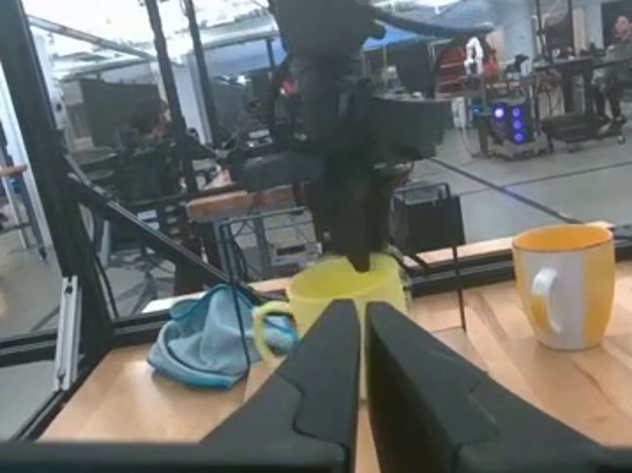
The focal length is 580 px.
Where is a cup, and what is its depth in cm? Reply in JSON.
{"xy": [564, 258], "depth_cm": 51.1}
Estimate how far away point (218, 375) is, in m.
0.59
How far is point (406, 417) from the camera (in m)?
0.07
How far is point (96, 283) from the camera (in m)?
0.73
